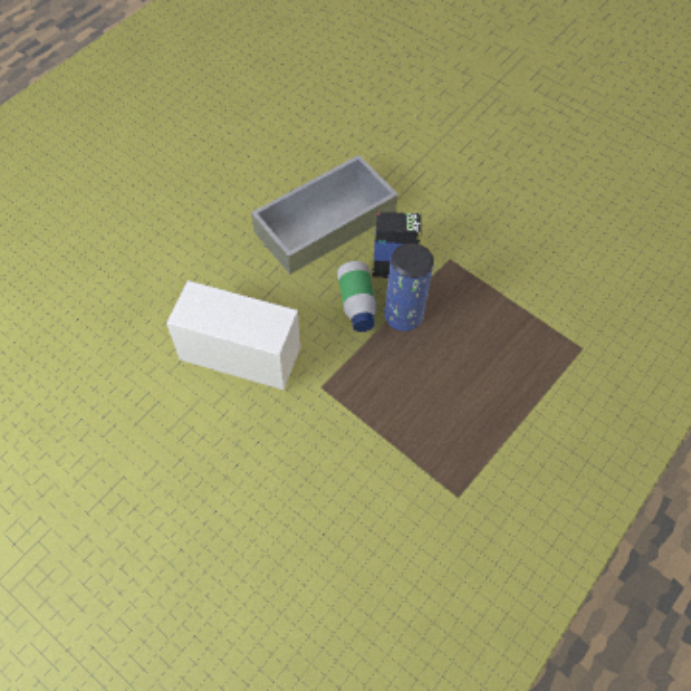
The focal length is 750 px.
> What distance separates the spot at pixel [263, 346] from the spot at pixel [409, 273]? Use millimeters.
198 mm.
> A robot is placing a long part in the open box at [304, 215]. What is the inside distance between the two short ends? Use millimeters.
180 mm.
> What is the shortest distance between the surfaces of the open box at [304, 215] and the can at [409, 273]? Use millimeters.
123 mm.
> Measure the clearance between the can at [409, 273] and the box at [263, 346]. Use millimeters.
124 mm.
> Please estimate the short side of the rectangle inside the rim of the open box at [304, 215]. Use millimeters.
83 mm.
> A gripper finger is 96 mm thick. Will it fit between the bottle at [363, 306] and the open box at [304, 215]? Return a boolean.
False
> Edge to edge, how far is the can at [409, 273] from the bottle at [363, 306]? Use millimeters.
12 mm.
